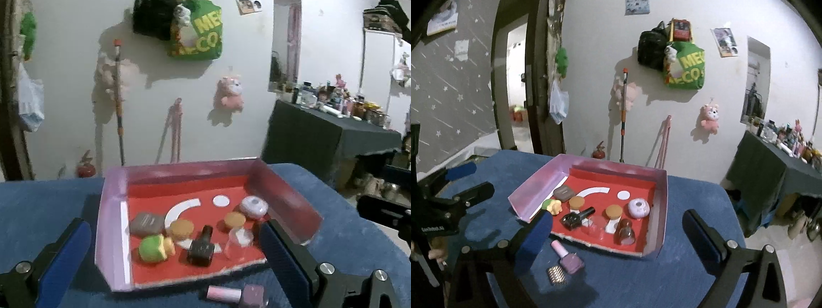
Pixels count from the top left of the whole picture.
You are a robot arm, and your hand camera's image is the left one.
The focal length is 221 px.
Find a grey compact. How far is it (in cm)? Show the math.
Location: (147, 222)
Edge pixels: (129, 223), (164, 226)
Size in the image = √((164 − 129)² + (226 − 223)²) = 35 px
Actual size ≈ 5.5 cm
Distance = focal length × actual size ÷ size in the image = 221 × 5.5 ÷ 35 = 34.7 cm
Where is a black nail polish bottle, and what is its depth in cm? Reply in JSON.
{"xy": [201, 248], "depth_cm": 28.8}
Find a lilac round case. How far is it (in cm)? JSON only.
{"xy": [253, 206], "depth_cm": 37.0}
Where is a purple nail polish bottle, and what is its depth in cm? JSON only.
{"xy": [238, 295], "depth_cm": 22.3}
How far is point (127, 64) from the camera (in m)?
1.207
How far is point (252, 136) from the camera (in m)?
1.640
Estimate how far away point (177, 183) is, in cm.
42.7
